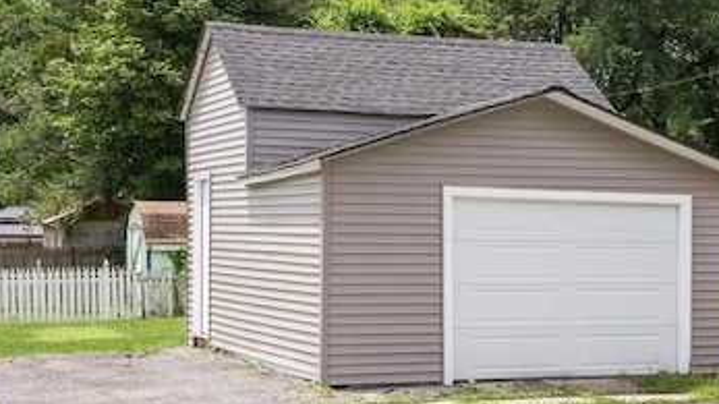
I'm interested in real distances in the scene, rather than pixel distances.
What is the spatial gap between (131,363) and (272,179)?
3.43 metres

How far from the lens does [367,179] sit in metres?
13.7

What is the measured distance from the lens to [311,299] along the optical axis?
14.1 m

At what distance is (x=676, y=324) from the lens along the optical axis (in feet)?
48.0

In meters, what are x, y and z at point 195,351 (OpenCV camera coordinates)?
(-2.31, 2.12, 18.40)

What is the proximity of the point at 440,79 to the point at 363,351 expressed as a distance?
16.7ft

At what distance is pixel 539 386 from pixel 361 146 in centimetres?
325

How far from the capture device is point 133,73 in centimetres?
3221

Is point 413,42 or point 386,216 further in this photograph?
point 413,42

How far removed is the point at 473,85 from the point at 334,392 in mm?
5750

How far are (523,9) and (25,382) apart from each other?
29.9 metres

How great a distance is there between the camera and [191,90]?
63.6ft

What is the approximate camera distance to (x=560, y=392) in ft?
43.8

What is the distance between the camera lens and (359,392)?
44.0 ft

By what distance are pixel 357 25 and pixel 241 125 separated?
66.2 feet

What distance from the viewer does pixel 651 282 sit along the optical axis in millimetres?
14568

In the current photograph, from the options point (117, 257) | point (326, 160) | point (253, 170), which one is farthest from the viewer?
point (117, 257)

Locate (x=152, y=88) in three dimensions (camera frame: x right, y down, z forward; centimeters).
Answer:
(-518, -286, 3281)

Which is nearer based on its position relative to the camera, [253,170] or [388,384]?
[388,384]

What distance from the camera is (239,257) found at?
17.1 meters

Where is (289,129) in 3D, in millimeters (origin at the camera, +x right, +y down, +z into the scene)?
(-891, -924, 16494)

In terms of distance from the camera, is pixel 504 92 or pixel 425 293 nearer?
pixel 425 293

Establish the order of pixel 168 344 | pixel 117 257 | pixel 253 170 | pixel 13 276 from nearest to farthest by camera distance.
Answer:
pixel 253 170, pixel 168 344, pixel 13 276, pixel 117 257
